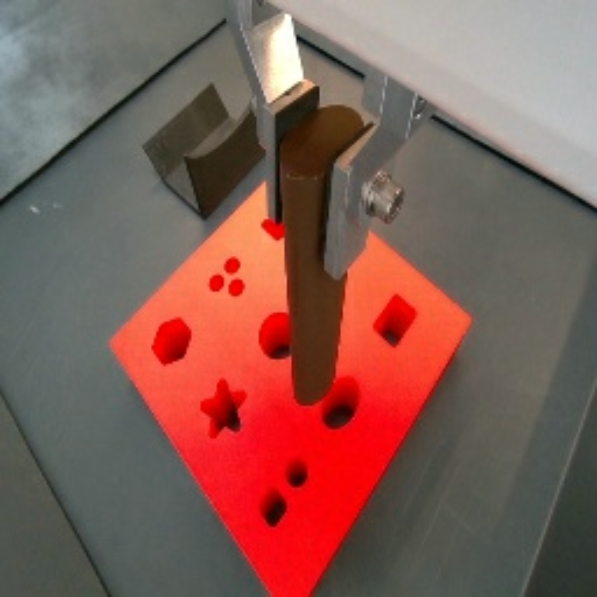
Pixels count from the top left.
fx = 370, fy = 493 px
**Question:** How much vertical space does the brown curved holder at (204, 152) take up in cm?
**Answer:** 6.5

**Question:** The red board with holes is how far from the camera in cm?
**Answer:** 31.5

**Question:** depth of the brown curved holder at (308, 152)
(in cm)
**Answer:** 12.5

